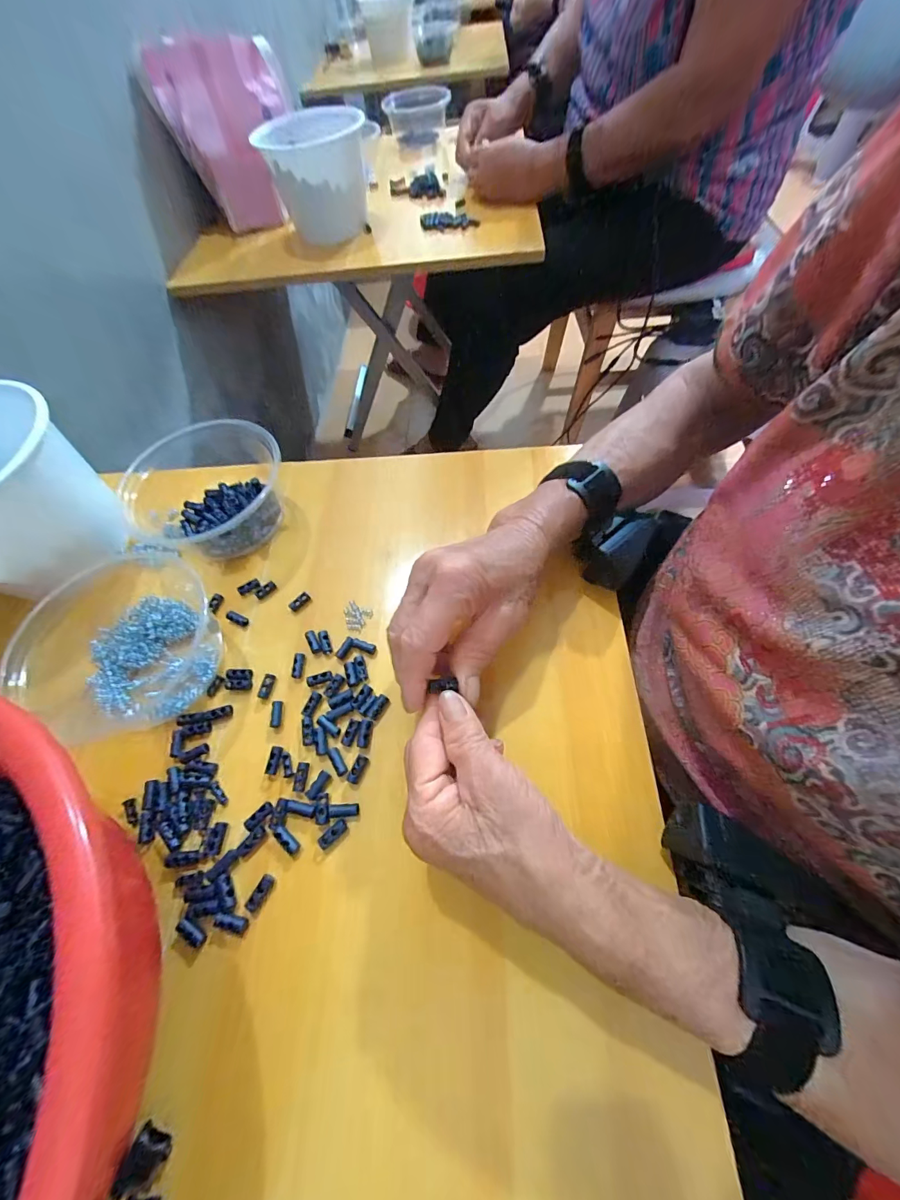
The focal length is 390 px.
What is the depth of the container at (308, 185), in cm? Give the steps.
Edges: (313, 107), (313, 245)
True size ≈ 21.6 cm
Size in the image = 245 - 107 = 138 px
Distance = focal length · true size / size in the image = 390 · 21.6 / 138 = 61.0 cm
